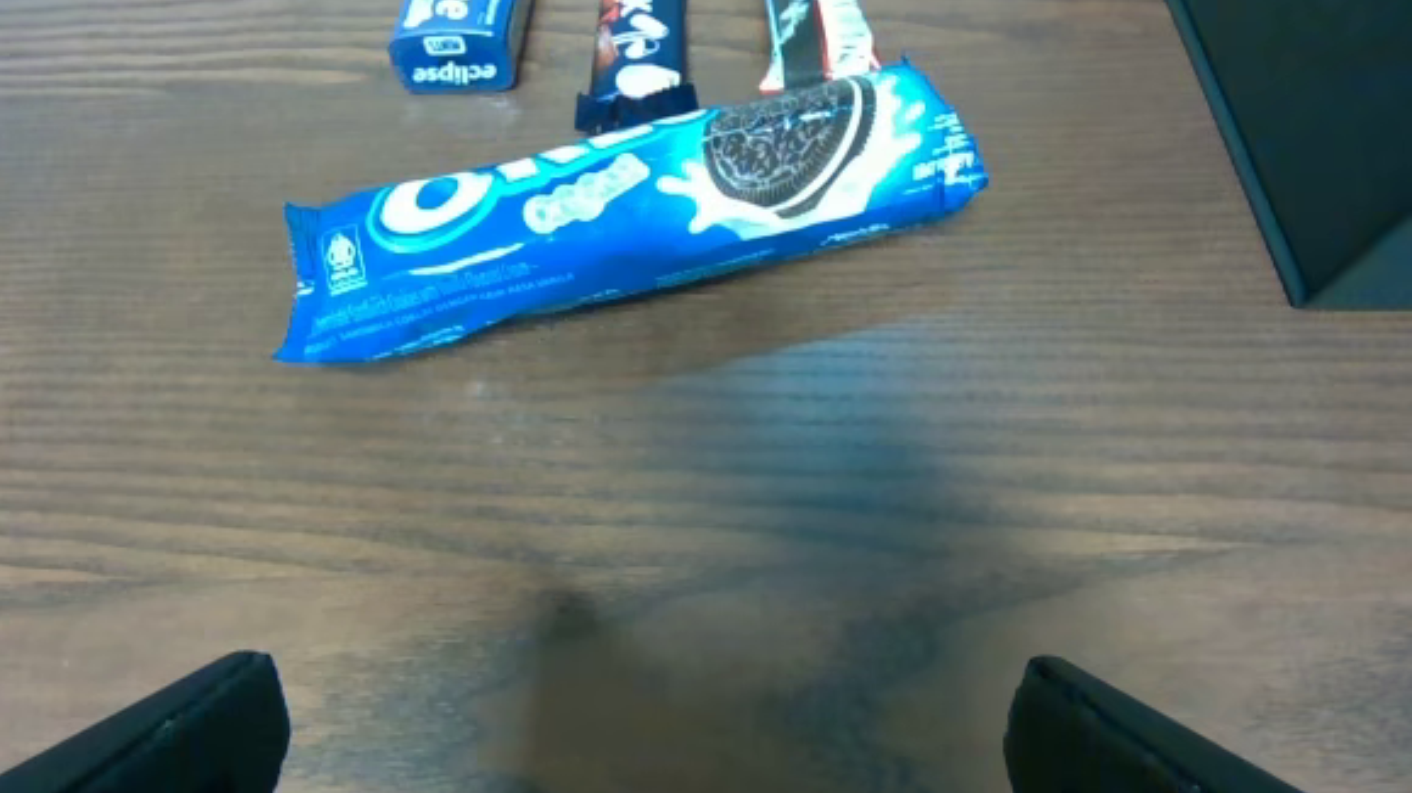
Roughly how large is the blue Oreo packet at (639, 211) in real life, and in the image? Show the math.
Actual span ~ 17.0 cm
Edge pixels: (298, 290), (967, 136)
Span in pixels = sqrt((967 - 298)**2 + (290 - 136)**2) = 686 px
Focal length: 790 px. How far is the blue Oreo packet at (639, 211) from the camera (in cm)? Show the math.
Depth = focal length * actual span / span in pixels = 790 * 17.0 / 686 = 19.6 cm
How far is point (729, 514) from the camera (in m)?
0.193
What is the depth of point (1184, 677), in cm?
16.8
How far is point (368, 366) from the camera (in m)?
0.221
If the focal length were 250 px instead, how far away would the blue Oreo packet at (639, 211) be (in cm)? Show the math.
Depth = focal length * actual span / span in pixels = 250 * 17.0 / 686 = 6.2 cm
